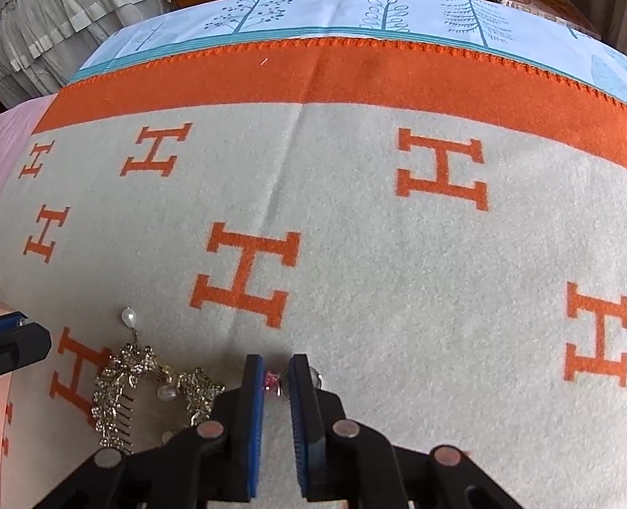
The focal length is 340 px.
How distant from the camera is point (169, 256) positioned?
157mm

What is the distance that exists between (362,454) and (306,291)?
79 millimetres

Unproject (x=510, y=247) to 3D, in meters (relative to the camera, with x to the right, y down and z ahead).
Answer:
(0.090, -0.004, 0.131)

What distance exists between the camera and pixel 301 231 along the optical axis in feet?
0.492

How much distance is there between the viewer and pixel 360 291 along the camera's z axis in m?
0.135

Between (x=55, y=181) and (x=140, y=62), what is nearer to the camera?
(x=55, y=181)

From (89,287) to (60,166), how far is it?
0.454ft

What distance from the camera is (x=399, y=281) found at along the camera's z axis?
13.4 cm

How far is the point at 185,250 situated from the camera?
15.6cm

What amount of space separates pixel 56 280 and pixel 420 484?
222 millimetres

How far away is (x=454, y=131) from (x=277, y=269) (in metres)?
0.119

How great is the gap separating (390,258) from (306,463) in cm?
9.1

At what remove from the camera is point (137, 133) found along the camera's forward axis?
0.669 ft

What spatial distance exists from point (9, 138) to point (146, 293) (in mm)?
848

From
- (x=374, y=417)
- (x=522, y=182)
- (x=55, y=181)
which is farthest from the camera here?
(x=55, y=181)

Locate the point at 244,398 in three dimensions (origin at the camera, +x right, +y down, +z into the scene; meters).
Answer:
(-0.020, 0.042, 0.090)

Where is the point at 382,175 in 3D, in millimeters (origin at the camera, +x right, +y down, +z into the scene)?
(34, -38, 155)

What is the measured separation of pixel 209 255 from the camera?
0.502 feet

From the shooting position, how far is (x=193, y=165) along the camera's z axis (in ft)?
0.586

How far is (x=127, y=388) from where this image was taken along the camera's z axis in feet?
0.398

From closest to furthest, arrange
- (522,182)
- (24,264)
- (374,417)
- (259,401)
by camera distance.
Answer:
(259,401)
(374,417)
(522,182)
(24,264)

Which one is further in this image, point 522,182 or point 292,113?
point 292,113
